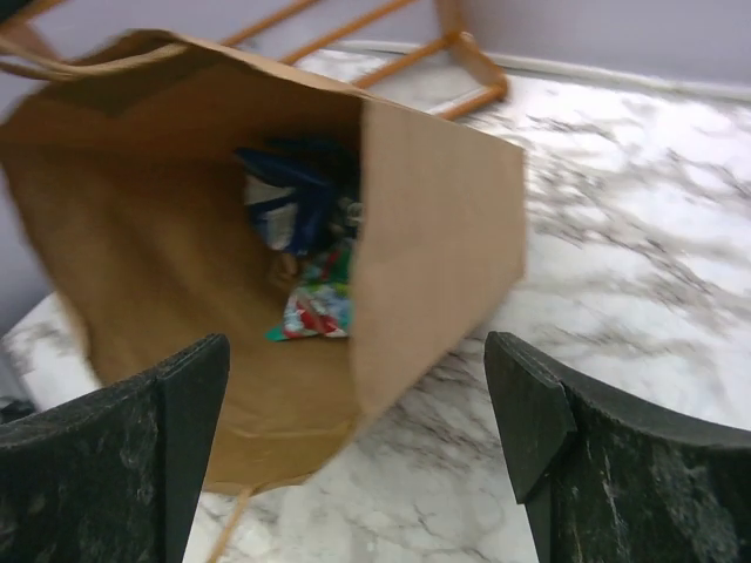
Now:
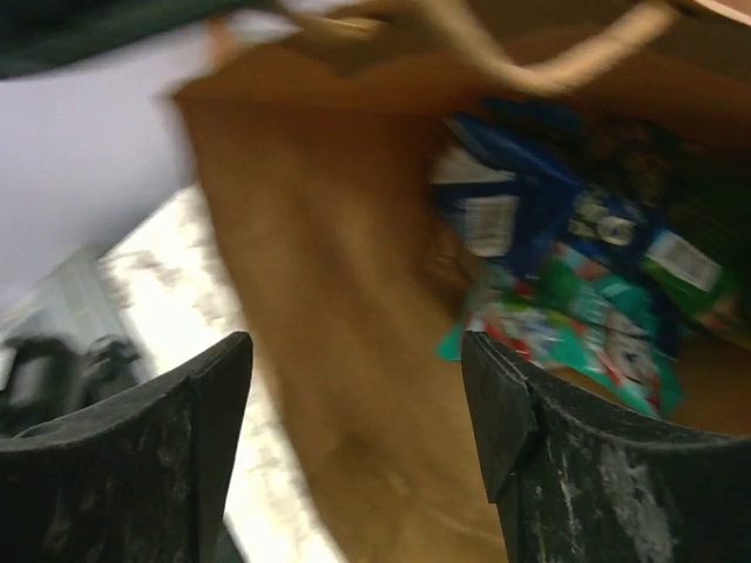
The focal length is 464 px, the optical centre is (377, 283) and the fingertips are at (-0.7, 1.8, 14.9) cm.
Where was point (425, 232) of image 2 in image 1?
[260, 252]
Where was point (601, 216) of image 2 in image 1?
[348, 204]
